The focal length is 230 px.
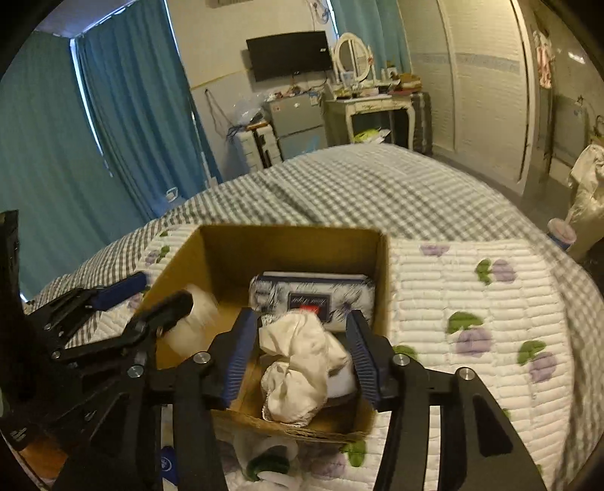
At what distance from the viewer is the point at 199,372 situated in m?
0.068

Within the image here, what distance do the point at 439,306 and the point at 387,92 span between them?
2.172 metres

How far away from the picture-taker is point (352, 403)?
0.184 m

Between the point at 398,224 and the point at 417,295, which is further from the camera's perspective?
the point at 398,224

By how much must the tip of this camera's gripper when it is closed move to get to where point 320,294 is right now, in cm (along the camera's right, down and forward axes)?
(1.6, -0.1, 7.2)

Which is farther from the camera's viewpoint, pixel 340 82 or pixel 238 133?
pixel 340 82

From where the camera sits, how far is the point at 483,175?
5.314ft

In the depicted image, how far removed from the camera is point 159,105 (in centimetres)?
143.5

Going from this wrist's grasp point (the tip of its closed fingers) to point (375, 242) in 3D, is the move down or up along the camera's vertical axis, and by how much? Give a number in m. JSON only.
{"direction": "up", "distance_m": 0.048}

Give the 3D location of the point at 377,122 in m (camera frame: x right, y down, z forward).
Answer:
(0.773, -1.329, 2.006)

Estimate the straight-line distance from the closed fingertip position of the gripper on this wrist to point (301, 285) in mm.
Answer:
80

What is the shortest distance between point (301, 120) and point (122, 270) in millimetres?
1661

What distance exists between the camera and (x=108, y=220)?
4.300 ft

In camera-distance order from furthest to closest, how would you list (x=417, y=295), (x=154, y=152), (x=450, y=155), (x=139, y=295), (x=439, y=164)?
1. (x=450, y=155)
2. (x=154, y=152)
3. (x=439, y=164)
4. (x=139, y=295)
5. (x=417, y=295)

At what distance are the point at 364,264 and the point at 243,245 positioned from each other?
0.140m

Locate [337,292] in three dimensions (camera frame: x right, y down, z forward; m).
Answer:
(0.031, 0.033, 0.198)

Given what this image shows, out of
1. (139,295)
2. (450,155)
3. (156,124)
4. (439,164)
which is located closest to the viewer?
(139,295)

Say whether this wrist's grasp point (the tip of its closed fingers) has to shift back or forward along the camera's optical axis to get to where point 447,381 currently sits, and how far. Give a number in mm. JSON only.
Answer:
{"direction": "back", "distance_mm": 65}

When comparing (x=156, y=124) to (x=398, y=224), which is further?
(x=156, y=124)

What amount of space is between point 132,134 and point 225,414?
7.536ft

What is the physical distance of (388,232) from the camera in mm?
356

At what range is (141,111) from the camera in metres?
1.388

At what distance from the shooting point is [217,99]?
1585mm

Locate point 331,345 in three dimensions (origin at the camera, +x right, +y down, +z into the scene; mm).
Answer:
(22, 67, 161)

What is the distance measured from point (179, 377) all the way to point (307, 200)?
0.425 m

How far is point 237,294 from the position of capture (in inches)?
12.41

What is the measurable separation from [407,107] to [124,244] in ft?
7.621
